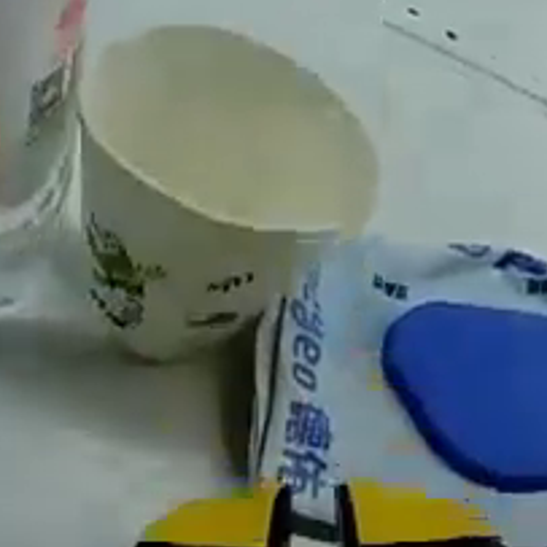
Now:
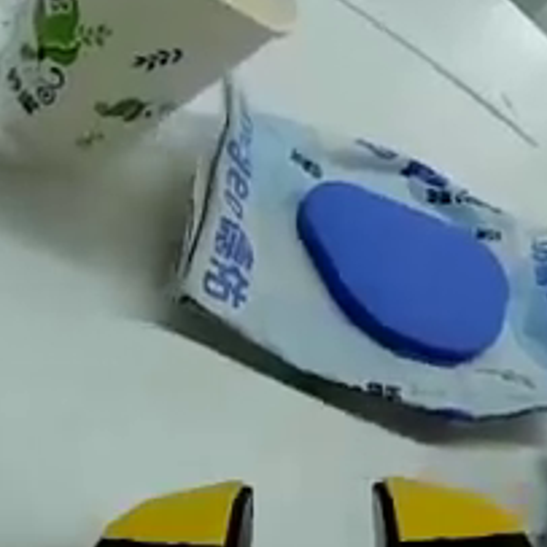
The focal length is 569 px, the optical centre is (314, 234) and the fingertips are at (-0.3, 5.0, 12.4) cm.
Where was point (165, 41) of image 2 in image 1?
[232, 269]
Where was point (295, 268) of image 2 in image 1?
[383, 419]
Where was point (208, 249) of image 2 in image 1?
[279, 440]
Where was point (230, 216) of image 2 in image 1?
[300, 396]
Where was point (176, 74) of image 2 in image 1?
[253, 289]
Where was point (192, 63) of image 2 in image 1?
[266, 281]
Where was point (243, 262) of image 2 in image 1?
[320, 443]
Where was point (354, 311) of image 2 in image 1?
[451, 455]
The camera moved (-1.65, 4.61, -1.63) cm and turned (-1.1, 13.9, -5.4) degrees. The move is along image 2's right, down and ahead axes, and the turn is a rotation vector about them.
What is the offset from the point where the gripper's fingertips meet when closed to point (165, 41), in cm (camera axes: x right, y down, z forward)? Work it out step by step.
Match in image 1: (232, 269)
Lens distortion: significant, but it mostly cancels in the depth
With the camera's turn undone = (232, 269) rotated by (1.1, -13.9, 5.4) degrees = (81, 245)
Disparity in y = 245 − 41 = 204 px
Pixels from centre = 245 − 234 = 11 px
Depth = (focal length × move down − pixels from centre × move ahead) ÷ disparity = (569 × 4.61 − 11 × (-1.63)) ÷ 204 = (2623.09 − (-17.93)) ÷ 204 = 2641.02 ÷ 204 = 12.9 cm
Right of the camera ≈ -3.6 cm
Down from the camera ≈ -4.7 cm
From the fingertips = (right, down, depth) − fingertips = (-3.6, -4.7, 12.9) − (-0.3, 5.0, 12.4) = (-3.3, -9.7, 0.5) cm
Between the fingers? no
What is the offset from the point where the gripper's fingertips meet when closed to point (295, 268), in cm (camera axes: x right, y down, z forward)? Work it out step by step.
Match in image 1: (383, 419)
Lens distortion: small
With the camera's turn undone = (383, 419) rotated by (1.1, -13.9, 5.4) degrees = (227, 407)
Disparity in y = 407 − 268 = 139 px
Pixels from centre = 407 − 234 = 173 px
Depth = (focal length × move down − pixels from centre × move ahead) ÷ disparity = (569 × 4.61 − 173 × (-1.63)) ÷ 139 = (2623.09 − (-281.99)) ÷ 139 = 2905.08 ÷ 139 = 20.9 cm
Right of the camera = (x − centre x) × depth ÷ focal length = (295 − 314) × 20.9 ÷ 569 = -0.7 cm
Down from the camera = (y − centre y) × depth ÷ focal length = (268 − 234) × 20.9 ÷ 569 = 1.2 cm
From the fingertips = (right, down, depth) − fingertips = (-0.7, 1.2, 20.9) − (-0.3, 5.0, 12.4) = (-0.4, -3.8, 8.5) cm
Between the fingers? no
